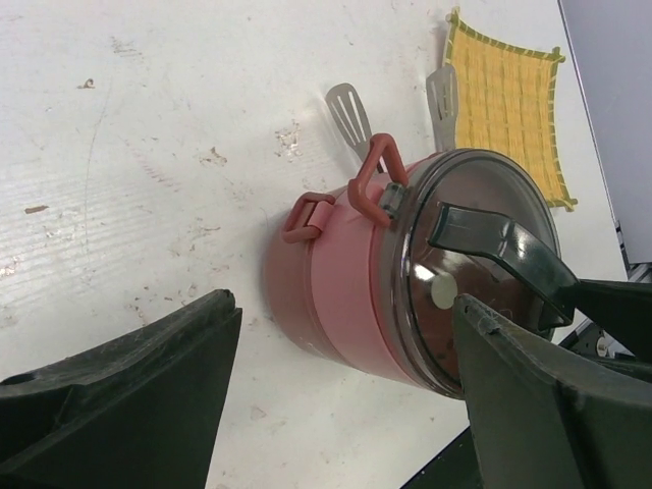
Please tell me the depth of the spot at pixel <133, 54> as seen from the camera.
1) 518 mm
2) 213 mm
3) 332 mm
3)
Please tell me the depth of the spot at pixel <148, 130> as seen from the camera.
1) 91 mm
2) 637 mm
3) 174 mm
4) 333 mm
4)
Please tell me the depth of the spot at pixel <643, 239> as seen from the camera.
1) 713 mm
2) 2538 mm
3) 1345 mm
1)
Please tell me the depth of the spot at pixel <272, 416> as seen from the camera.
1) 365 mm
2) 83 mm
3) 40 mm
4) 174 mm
1)
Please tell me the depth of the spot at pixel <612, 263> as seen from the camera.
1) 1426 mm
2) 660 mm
2)
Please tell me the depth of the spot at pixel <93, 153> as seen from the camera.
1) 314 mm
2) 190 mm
1)
